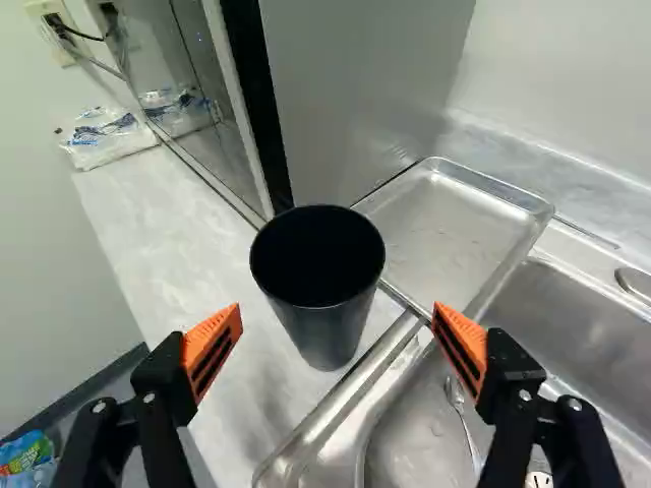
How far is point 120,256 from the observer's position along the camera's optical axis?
384 millimetres

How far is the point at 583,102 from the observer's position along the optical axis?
13.66 inches

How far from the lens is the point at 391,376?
269mm

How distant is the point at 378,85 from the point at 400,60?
0.044m

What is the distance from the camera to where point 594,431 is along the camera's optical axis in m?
0.088

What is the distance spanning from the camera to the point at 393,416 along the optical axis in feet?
1.340

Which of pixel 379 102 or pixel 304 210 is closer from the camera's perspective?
pixel 304 210

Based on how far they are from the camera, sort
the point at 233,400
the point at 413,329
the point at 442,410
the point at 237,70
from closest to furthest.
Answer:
the point at 237,70, the point at 233,400, the point at 413,329, the point at 442,410

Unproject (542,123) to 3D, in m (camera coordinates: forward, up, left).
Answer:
(0.395, 0.219, -0.344)

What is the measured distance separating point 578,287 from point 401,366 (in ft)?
0.965

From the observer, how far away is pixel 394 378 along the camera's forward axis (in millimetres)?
267

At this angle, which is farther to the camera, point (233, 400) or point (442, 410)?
point (442, 410)

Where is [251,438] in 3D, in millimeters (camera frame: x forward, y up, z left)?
(237, -180, 82)

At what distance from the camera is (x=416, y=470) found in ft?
1.224

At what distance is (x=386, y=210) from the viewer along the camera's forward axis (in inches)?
16.81

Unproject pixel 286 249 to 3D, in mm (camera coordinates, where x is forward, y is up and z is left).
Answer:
(199, 4, 40)

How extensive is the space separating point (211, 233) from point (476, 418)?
553mm

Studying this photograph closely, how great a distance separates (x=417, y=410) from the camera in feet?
1.373

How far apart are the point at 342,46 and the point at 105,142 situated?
0.628 m

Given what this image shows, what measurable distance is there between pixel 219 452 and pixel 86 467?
193 mm

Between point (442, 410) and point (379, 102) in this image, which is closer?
point (379, 102)

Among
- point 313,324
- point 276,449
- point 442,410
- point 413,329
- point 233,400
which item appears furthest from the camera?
point 442,410

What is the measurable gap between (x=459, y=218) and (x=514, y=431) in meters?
0.381
